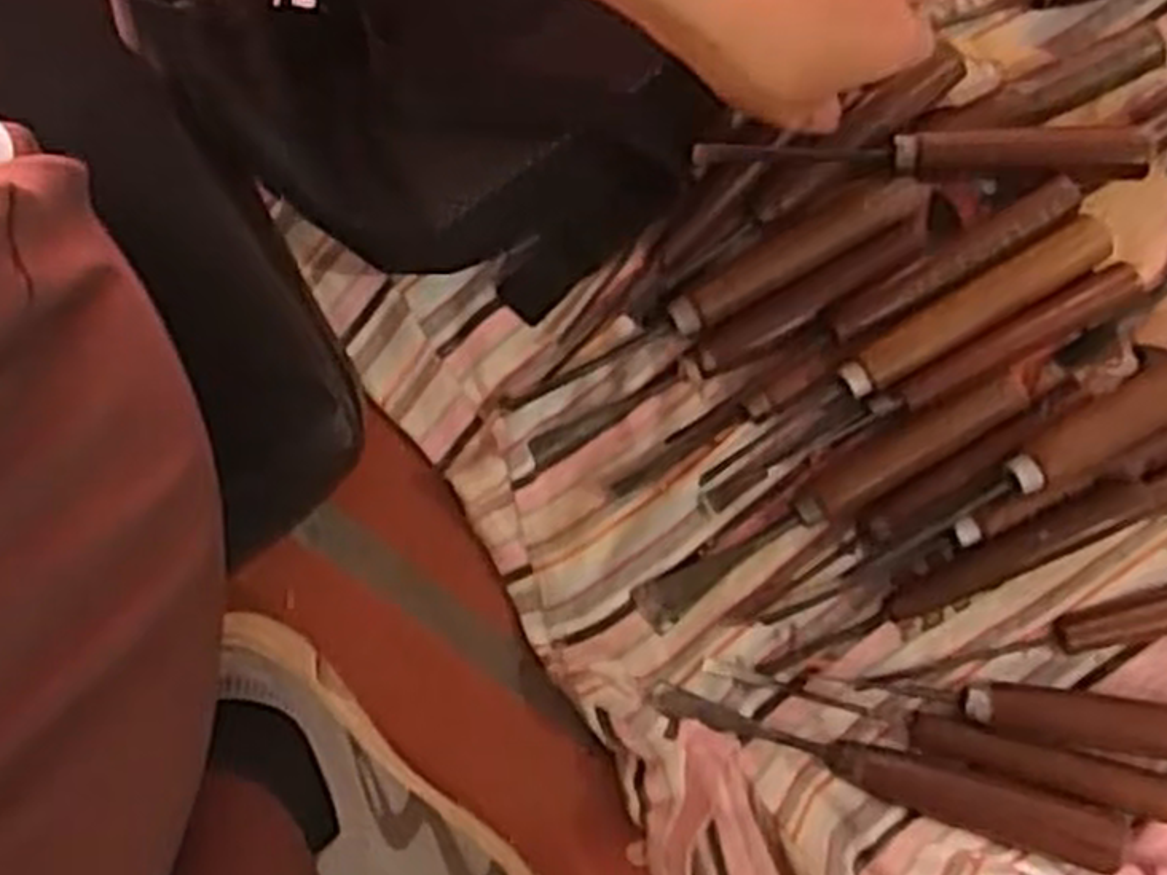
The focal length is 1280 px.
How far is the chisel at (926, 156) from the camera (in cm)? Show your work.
Endpoints: (701, 148), (1155, 156)
Physical size: about 18.6 cm
Size in the image = sqrt((1155 - 701)^2 + (156 - 148)^2) = 454 px
Depth = focal length * physical size / size in the image = 1280 * 18.6 / 454 = 52.4 cm
